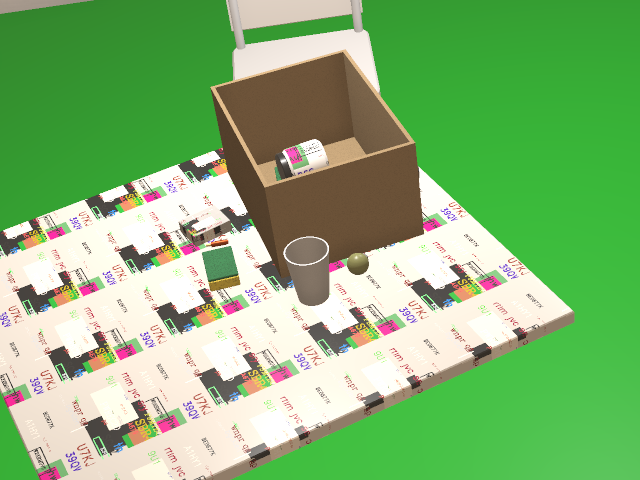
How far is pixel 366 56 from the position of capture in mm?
4079

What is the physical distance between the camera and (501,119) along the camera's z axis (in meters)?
4.538

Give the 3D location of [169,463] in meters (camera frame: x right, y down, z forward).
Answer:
(-0.253, 0.376, 2.218)

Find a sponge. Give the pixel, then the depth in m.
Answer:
(221, 268), 2.566 m

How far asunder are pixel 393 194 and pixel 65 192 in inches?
87.66

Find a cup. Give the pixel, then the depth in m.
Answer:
(309, 269), 2.422 m

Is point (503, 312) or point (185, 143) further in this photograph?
point (185, 143)

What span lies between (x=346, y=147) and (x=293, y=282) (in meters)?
0.515

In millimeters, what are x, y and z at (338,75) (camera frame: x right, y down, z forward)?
(40, -352, 2816)

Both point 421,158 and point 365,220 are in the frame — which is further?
point 421,158

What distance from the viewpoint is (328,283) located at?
2.482m

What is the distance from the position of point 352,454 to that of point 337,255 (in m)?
0.982

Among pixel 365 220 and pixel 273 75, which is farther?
pixel 273 75

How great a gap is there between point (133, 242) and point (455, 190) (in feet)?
5.726

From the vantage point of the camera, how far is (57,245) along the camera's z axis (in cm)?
274.4

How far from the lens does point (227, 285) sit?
8.397 ft

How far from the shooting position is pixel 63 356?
246.7cm

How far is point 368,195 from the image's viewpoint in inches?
99.25

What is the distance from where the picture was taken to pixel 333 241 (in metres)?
2.557
